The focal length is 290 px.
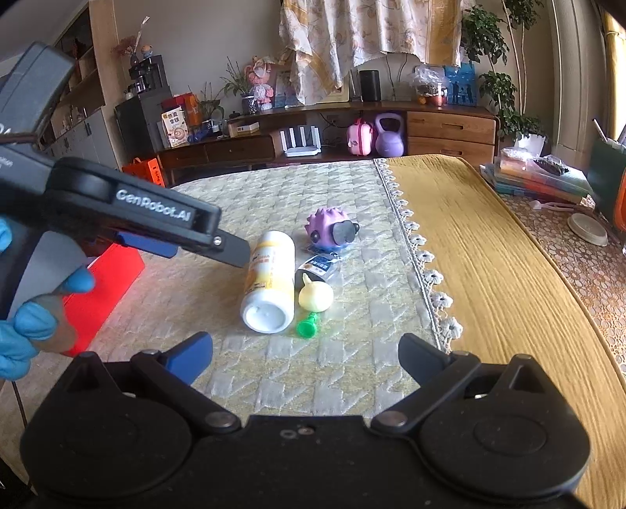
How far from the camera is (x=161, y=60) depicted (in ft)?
6.216

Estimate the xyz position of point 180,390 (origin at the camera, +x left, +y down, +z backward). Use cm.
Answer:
(3.3, 3.2, -6.5)

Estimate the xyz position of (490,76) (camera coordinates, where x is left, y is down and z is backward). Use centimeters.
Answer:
(-103.7, -108.3, -114.0)

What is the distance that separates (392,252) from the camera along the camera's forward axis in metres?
0.324

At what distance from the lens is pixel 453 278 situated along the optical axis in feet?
0.899

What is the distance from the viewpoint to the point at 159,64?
190.2cm

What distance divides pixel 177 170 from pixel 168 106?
0.592m

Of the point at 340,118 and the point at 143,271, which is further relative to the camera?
the point at 340,118

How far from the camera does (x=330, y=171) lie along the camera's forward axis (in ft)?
1.852

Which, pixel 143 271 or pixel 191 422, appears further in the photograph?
pixel 143 271

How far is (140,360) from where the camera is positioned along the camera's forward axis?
0.077m

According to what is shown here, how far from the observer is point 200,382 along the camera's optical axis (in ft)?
0.713

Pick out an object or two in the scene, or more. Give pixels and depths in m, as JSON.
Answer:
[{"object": "pale yellow bulb toy", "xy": [316, 297], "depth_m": 0.252}, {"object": "small blue-labelled jar", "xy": [319, 268], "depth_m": 0.291}, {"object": "red box", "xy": [105, 282], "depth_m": 0.299}, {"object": "purple spiky toy", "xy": [333, 232], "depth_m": 0.309}, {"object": "green cap", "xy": [307, 327], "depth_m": 0.238}]

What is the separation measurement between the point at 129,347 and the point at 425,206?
42.4cm

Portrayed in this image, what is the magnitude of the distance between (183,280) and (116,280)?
96 millimetres

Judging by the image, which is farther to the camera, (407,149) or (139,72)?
(139,72)

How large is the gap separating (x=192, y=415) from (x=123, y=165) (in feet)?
10.517

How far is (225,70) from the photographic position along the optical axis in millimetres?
1822
